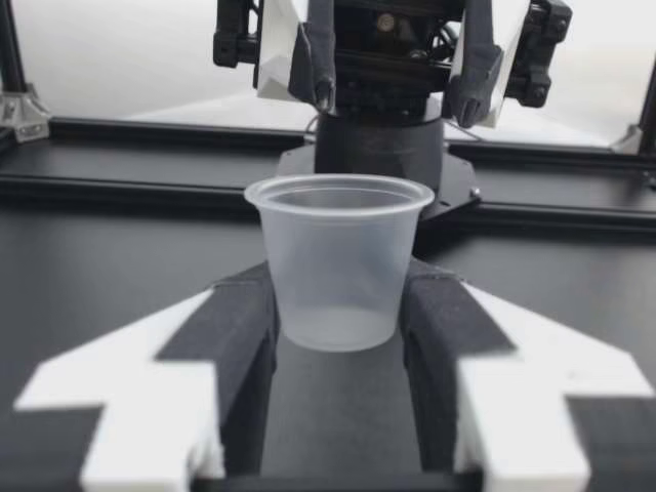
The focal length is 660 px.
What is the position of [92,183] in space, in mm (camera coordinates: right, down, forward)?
(-251, -57, 641)

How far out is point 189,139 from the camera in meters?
0.79

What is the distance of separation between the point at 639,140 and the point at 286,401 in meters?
0.55

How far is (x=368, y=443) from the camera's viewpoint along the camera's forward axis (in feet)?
1.24

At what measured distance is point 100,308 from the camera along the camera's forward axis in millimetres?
487

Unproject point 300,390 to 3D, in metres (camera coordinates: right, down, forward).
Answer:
(-0.030, 0.094, 0.416)

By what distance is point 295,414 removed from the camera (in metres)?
0.40

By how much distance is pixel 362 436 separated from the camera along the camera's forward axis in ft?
1.26

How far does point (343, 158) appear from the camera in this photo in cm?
56.9

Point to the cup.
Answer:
(338, 261)

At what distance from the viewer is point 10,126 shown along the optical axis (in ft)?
2.54

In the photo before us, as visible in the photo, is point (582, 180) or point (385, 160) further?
point (582, 180)

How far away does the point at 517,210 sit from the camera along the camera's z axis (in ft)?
2.02

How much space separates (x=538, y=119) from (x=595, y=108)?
70 millimetres

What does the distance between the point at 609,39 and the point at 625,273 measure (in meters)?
0.37

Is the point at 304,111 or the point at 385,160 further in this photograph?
the point at 304,111

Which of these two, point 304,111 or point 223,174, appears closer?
point 223,174

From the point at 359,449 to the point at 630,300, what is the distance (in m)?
0.27
